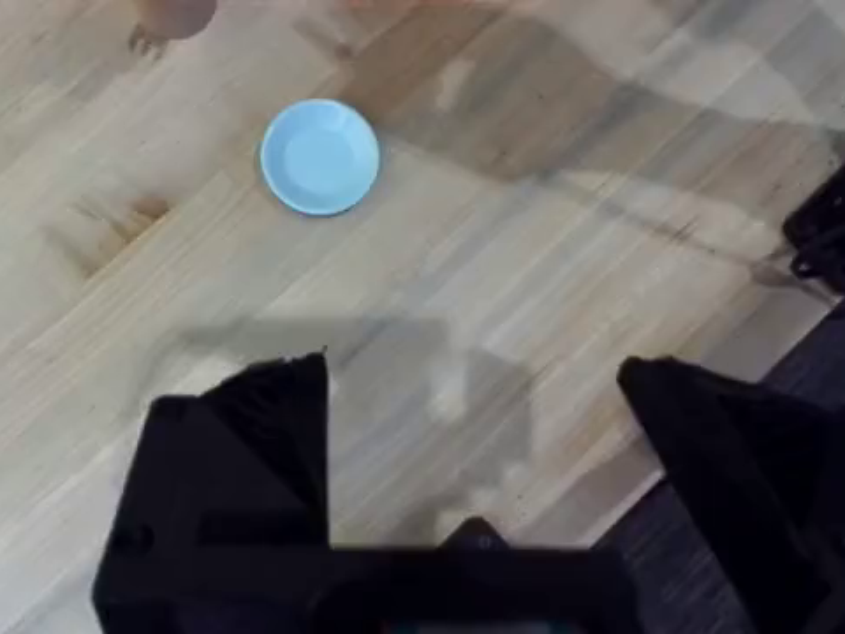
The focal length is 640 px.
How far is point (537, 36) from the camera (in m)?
0.456
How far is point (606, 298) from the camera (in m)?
0.448
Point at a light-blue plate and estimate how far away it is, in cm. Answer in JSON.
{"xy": [321, 155], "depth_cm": 43.5}
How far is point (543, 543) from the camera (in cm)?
43.4
